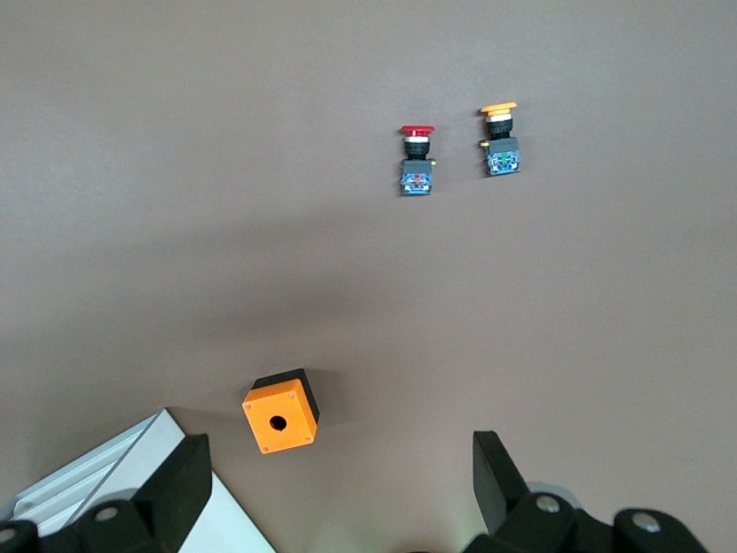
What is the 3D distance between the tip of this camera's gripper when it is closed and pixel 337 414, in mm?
484

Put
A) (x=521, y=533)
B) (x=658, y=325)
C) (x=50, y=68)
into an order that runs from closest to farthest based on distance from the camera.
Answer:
(x=521, y=533) → (x=50, y=68) → (x=658, y=325)

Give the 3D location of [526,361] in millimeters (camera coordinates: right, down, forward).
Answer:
(209, 111, 597)

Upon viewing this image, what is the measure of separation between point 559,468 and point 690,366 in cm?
22.6

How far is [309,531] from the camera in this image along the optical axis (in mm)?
685

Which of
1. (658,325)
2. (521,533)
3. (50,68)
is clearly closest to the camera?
(521,533)

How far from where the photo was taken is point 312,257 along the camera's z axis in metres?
0.570

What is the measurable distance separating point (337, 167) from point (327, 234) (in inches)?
3.27

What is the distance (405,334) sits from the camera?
0.593 metres

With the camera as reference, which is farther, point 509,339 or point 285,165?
point 509,339

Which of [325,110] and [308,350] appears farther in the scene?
[308,350]

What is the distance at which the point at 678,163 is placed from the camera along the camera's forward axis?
521 millimetres

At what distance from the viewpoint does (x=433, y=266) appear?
0.567m

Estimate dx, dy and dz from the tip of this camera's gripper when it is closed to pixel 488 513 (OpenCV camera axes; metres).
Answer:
(0.045, 0.008, -0.036)

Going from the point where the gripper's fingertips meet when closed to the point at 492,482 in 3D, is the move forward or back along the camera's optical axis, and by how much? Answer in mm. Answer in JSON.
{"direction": "back", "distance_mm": 40}

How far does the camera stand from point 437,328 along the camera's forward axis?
0.589 metres

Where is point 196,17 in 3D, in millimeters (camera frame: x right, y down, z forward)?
(-198, -295, 500)

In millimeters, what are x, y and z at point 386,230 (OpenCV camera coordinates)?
(19, -59, 557)

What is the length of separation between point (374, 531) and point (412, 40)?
683 millimetres

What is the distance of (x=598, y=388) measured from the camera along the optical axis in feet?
1.980

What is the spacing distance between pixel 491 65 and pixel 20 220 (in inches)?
24.26

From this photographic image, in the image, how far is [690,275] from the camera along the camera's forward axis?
0.557m

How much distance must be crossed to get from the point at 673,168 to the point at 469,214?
24.5 cm

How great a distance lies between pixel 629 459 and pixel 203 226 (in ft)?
2.196

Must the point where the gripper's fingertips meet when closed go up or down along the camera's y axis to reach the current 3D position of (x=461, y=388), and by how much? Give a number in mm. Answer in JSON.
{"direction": "down", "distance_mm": 92}

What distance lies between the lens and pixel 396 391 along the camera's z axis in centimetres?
61.6

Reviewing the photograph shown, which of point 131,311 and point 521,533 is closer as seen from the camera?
point 521,533
